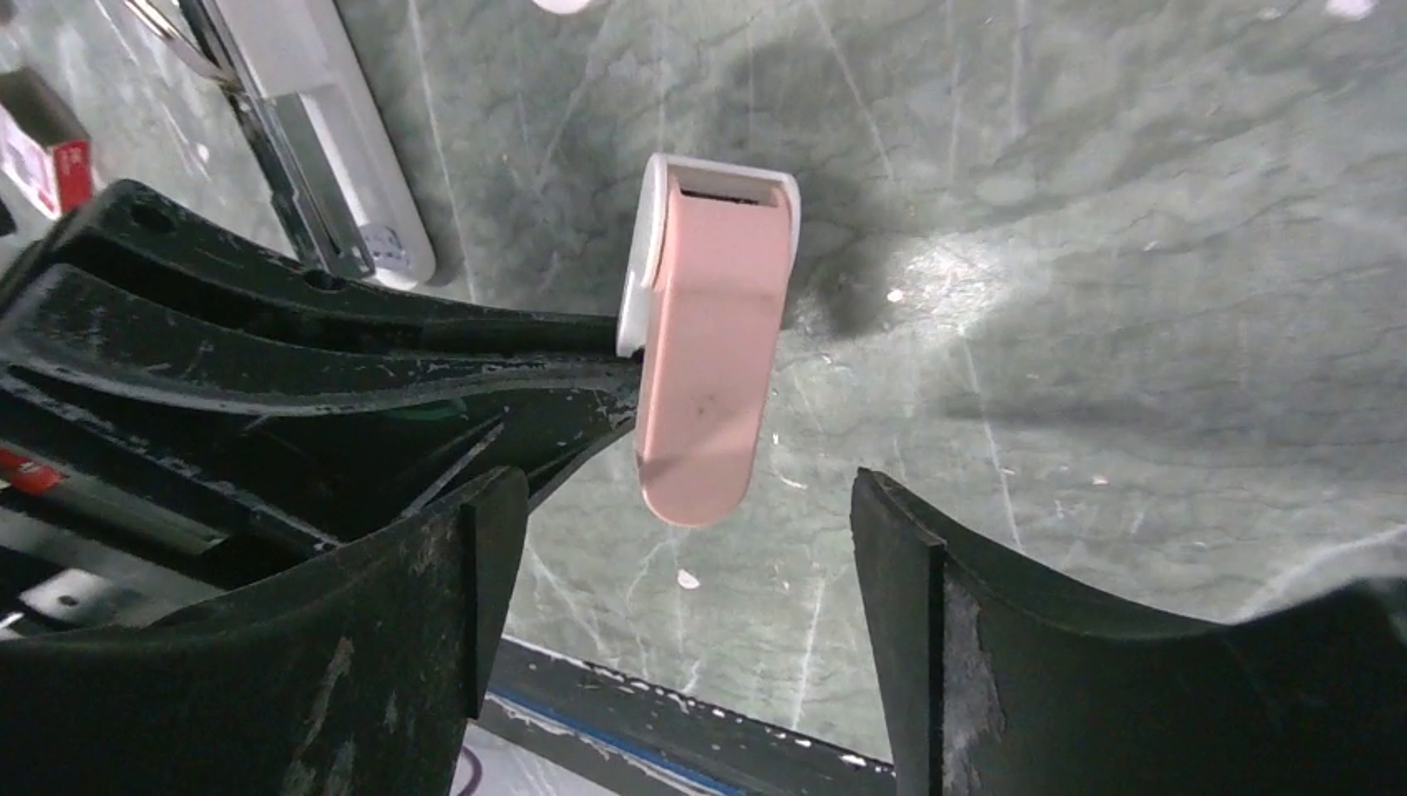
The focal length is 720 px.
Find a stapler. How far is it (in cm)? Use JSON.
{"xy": [720, 211], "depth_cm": 12.5}
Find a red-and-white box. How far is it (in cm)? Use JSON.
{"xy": [45, 150], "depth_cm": 31.2}
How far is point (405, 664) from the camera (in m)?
0.10
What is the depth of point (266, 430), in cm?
14.7
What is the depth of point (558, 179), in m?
0.18
